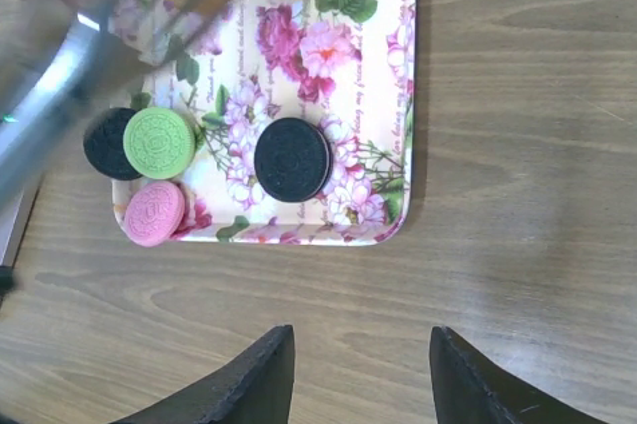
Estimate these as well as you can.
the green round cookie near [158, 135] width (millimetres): 46
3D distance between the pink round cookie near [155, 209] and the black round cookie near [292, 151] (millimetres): 107
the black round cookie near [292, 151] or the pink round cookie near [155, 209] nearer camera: black round cookie
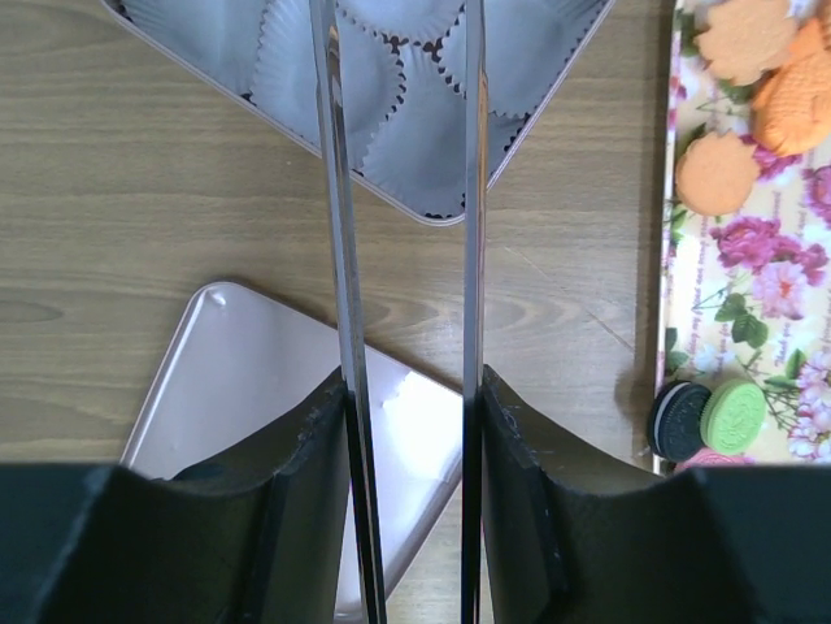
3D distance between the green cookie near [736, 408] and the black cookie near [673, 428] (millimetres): 42
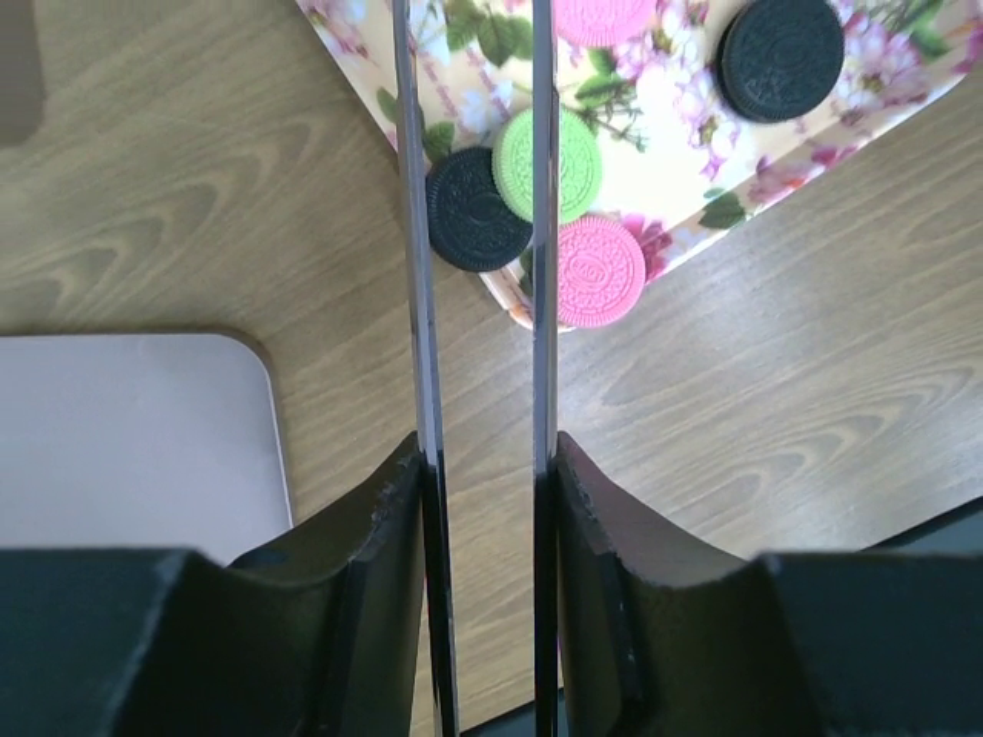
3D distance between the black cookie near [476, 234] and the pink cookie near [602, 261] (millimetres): 53
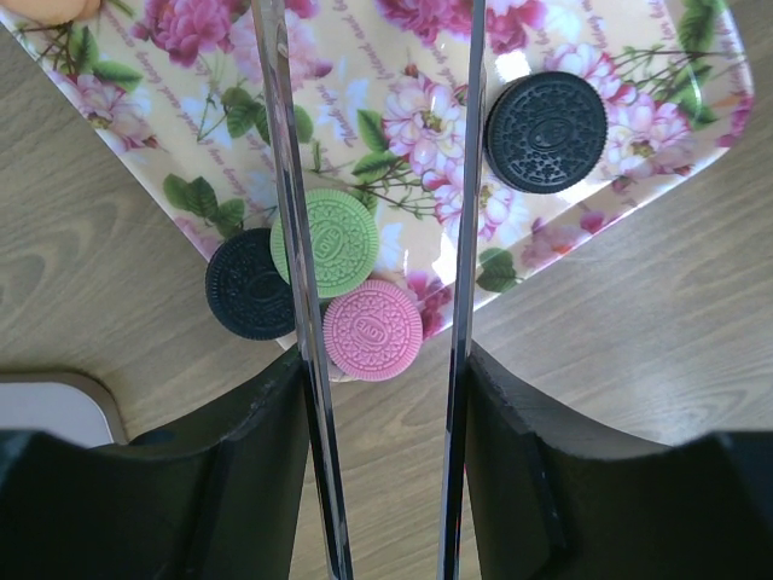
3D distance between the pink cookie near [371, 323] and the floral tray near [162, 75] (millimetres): 129
